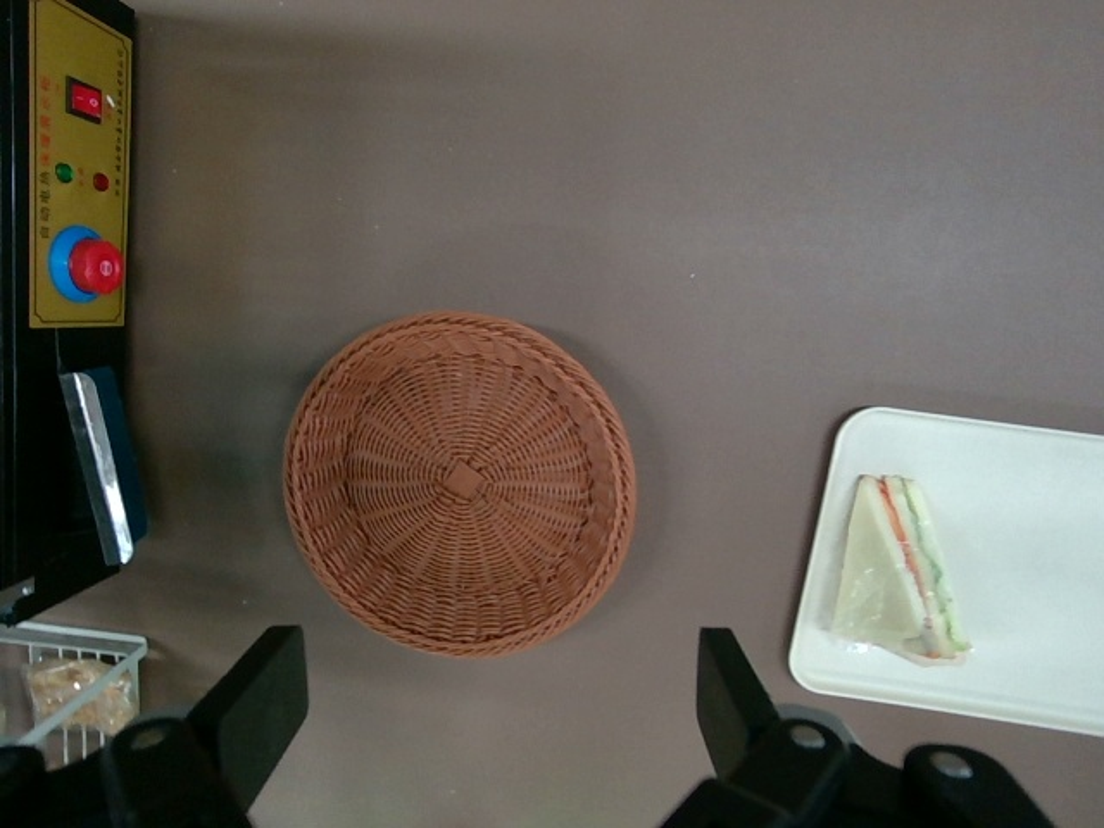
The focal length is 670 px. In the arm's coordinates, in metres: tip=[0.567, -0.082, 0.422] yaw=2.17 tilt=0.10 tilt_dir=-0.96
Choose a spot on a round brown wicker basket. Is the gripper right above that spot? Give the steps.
Round brown wicker basket: pixel (461, 482)
Spot straight below the gripper: (585, 411)
Error right in the picture: about -0.110 m
Error up in the picture: about -0.069 m
Picture right, in the arm's axes = (cos(yaw), sin(yaw)) = (cos(2.17), sin(2.17)) = (-0.564, 0.826)
Picture up, in the arm's axes = (-sin(yaw), cos(yaw)) = (-0.826, -0.564)
Move = error right * picture right + error up * picture up = -0.110 * (-0.564, 0.826) + (-0.069) * (-0.826, -0.564) = (0.119, -0.052) m
Target = tip + move = (0.567, -0.082) + (0.119, -0.052) = (0.686, -0.134) m
Distance to move = sqrt(0.119^2 + (-0.052)^2) = 0.130 m
Lined up (within 0.02 m)? 0.130 >= 0.02, so no
